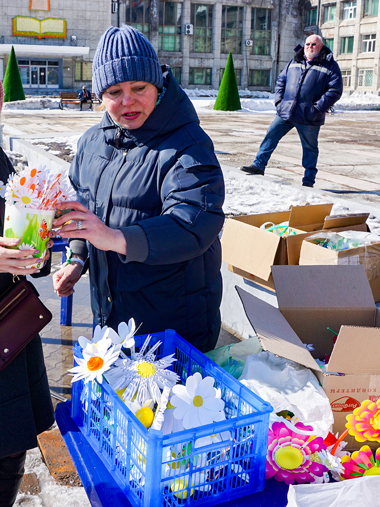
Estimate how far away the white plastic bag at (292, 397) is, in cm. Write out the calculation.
Opposite edges: (238, 379), (333, 418)
Real size ≈ 33.7 cm
Size in the image = √((333 - 238)² + (418 - 379)²) = 103 px
Focal length ≈ 550 px
Distance = focal length · real size / size in the image = 550 · 33.7 / 103 = 180.0 cm
